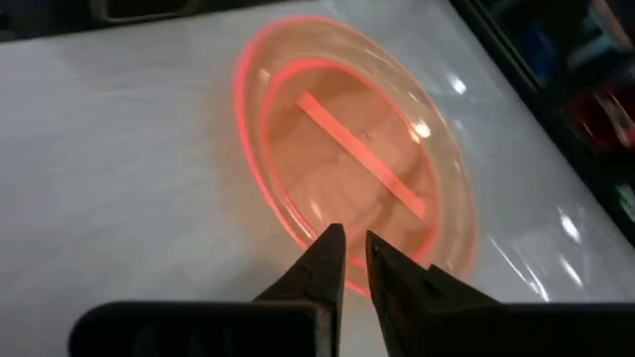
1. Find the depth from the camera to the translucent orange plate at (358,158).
17.4 centimeters
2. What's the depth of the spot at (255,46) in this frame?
16.4 centimeters
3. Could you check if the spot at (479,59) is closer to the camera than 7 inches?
no
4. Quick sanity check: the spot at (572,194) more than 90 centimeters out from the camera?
no
